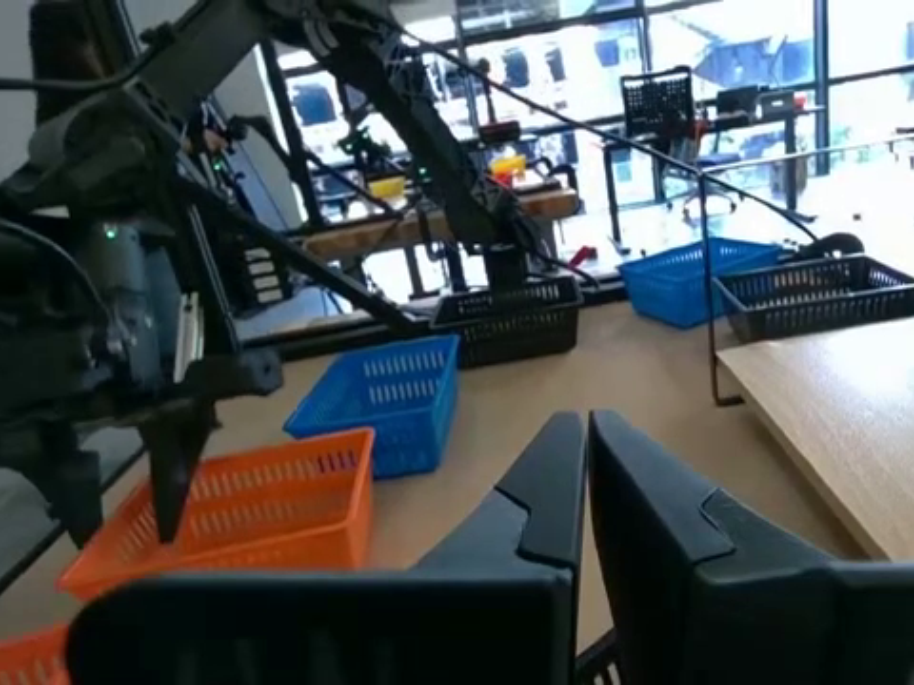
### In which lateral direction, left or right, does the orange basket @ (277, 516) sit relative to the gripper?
Left.

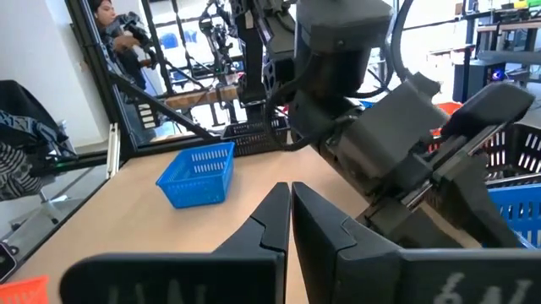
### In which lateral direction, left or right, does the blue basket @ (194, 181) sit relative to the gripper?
Left.

